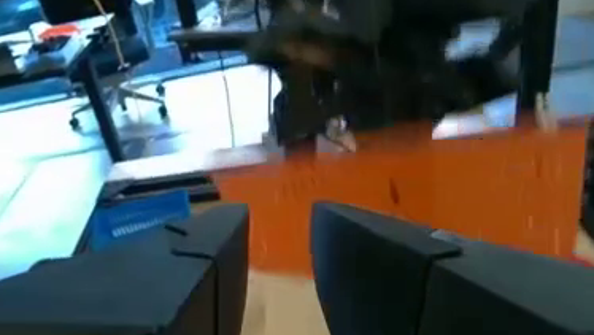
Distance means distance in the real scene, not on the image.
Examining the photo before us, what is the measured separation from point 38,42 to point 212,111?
1130mm

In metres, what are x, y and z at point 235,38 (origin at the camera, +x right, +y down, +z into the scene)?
(-0.155, -0.323, 1.269)

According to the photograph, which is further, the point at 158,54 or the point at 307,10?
the point at 158,54

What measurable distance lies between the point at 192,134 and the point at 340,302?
8.849ft

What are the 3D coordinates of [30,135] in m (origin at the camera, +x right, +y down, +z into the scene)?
(-1.729, -0.203, 3.150)

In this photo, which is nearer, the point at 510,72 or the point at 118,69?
the point at 510,72

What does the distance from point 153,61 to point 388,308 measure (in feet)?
10.849

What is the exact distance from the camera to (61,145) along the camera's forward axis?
9.759 feet

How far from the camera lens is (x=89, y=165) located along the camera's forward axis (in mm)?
2735

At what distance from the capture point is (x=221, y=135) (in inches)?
104.74

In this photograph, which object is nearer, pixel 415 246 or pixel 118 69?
pixel 415 246

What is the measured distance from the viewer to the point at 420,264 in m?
0.072

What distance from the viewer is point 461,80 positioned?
0.316 m

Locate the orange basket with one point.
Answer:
(418, 191)

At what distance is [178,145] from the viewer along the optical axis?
263.7 cm

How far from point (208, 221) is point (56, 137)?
3339 mm

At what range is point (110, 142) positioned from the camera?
2539 millimetres

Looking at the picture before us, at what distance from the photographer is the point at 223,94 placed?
10.109ft
